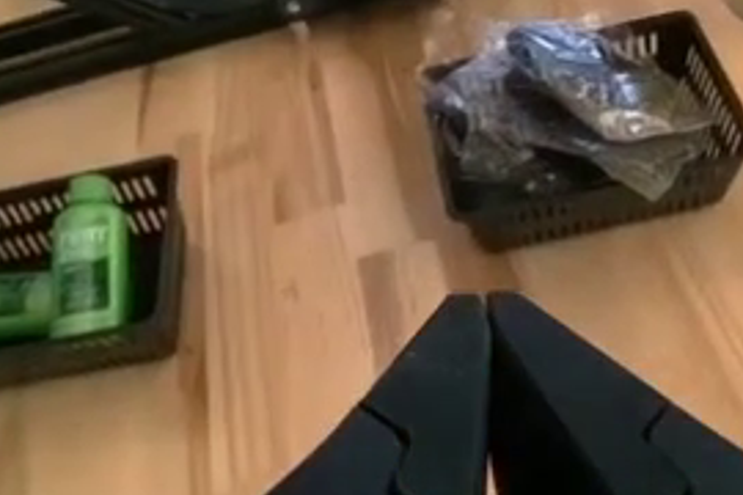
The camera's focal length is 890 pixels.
Width across the green bottles, please. Roughly is fine.
=> 0.04 metres
Range to the green bottles? Roughly is fine.
=> 0.47 metres
